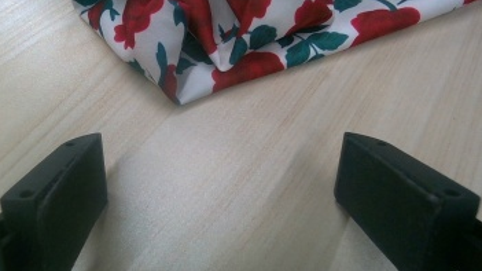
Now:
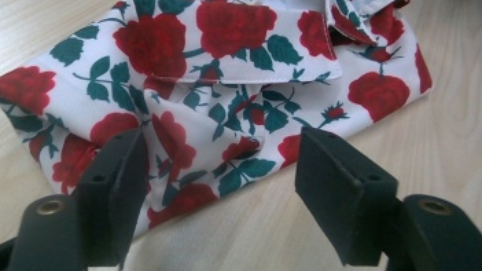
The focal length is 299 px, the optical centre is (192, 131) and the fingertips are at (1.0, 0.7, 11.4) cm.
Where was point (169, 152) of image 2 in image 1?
[238, 9]
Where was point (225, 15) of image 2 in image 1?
out of view
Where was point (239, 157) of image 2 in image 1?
[307, 30]
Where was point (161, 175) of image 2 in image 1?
[225, 40]
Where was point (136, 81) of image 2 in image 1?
out of view
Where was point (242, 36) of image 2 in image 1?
out of view
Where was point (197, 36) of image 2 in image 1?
out of view
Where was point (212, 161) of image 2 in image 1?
[285, 19]
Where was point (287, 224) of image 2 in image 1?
[358, 98]
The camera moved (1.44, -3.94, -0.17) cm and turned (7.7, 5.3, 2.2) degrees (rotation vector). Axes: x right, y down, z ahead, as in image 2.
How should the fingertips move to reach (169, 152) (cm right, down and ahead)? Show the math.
Same point in image 1: (238, 9)
Lens distortion: small
Without the rotation = (238, 9) rotated by (-7.7, -5.3, -2.2) degrees = (205, 54)
Disparity in y = 54 - 152 = -98 px
Pixels from centre = 54 - 131 = -77 px
Depth = (focal length * move down - pixels from centre * move ahead) / disparity = (299 * (-3.94) - (-77) * (-0.17)) / (-98) = (-1178.06 - 13.09) / (-98) = -1191.15 / (-98) = 12.2 cm
Right of the camera = (x - centre x) * depth / focal length = (169 - 192) * 12.2 / 299 = -0.9 cm
Down from the camera = (y - centre y) * depth / focal length = (152 - 131) * 12.2 / 299 = 0.9 cm
Offset = (right, down, depth) - fingertips = (-0.9, 0.9, 12.2) - (1.0, 0.7, 11.4) = (-1.9, 0.2, 0.8) cm
Between the fingers? maybe
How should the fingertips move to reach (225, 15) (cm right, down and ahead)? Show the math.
Same point in image 1: out of view, so can't triangulate
Depth: about 15.9 cm
Right of the camera = (x - centre x) * depth / focal length = (225 - 192) * 15.9 / 299 = 1.8 cm
Down from the camera = (y - centre y) * depth / focal length = (15 - 131) * 15.9 / 299 = -6.2 cm
Offset = (right, down, depth) - fingertips = (1.8, -6.2, 15.9) - (1.0, 0.7, 11.4) = (0.8, -6.9, 4.5) cm
Between the fingers? no
